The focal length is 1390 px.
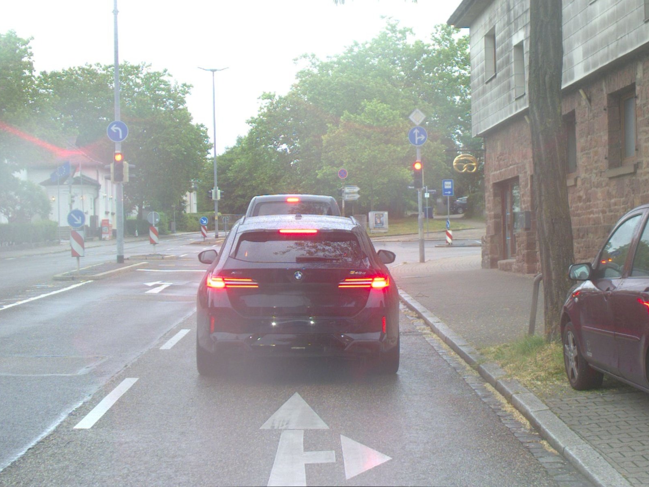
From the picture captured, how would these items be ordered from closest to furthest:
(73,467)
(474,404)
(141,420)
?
(73,467)
(141,420)
(474,404)

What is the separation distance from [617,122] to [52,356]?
1136cm

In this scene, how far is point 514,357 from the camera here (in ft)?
43.4

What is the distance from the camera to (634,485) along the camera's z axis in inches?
310

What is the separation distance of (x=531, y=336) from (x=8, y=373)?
5.89m

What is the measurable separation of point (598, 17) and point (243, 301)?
1229 cm

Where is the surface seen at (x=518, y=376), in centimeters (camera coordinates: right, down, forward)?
(168, 114, 1207)

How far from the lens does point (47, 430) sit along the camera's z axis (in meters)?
9.74

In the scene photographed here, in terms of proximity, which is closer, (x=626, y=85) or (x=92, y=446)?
(x=92, y=446)

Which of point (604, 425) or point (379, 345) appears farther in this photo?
point (379, 345)

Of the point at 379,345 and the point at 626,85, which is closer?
the point at 379,345

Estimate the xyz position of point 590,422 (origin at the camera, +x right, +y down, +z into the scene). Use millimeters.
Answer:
(1828, 1218, 9542)

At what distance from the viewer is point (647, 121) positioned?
21397mm

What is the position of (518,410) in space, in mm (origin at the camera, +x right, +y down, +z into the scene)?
(1508, 1294, 10831)

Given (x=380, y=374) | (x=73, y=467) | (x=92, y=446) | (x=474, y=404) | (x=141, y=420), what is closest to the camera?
(x=73, y=467)

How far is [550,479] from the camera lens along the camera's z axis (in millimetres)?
8039

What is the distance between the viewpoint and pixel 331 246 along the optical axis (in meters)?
12.2

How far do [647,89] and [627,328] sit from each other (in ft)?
45.1

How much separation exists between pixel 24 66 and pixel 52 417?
5732 centimetres

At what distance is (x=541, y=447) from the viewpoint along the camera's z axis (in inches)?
360

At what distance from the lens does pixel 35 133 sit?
64.3 meters

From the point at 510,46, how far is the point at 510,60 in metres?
0.30

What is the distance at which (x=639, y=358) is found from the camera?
8.37m
